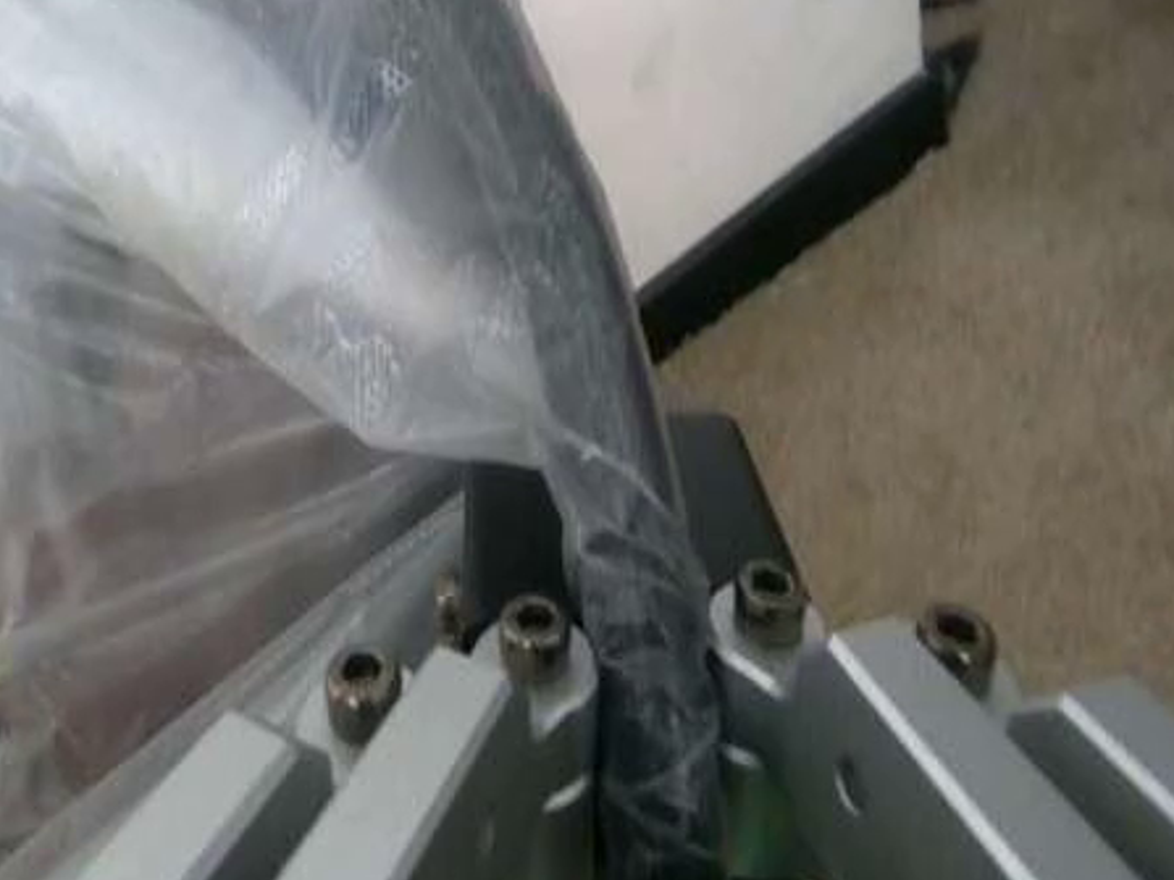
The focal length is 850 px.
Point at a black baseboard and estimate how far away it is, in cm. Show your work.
Pixel: (868, 161)
Endpoints: (772, 187), (813, 241)
Span in the image = √((813 − 772)² + (241 − 187)²) = 68 px
Real span ≈ 4.6 cm
Distance = focal length × real span / span in the image = 850 × 4.6 / 68 = 57.5 cm
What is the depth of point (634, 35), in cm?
47.3
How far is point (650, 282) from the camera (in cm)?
55.6
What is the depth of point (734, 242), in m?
0.555
